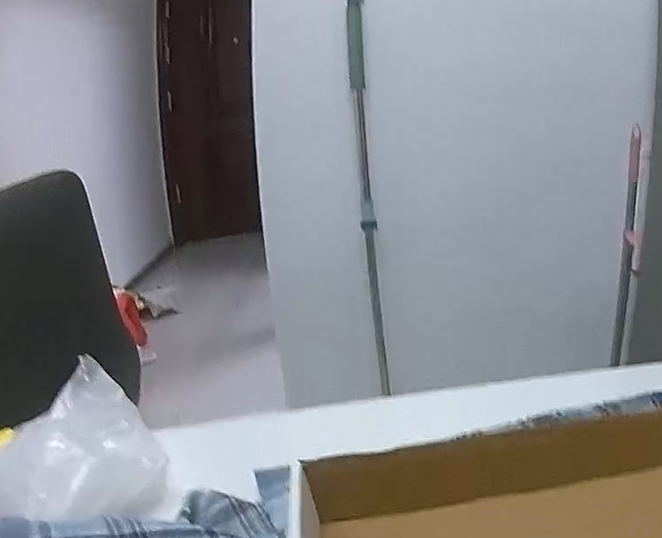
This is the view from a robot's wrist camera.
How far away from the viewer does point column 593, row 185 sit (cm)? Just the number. 123
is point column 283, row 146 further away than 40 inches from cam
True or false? True
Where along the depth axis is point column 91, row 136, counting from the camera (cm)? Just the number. 283
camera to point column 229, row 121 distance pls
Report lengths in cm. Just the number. 381
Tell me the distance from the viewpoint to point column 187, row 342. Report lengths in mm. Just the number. 2468
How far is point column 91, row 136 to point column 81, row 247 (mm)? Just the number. 2287
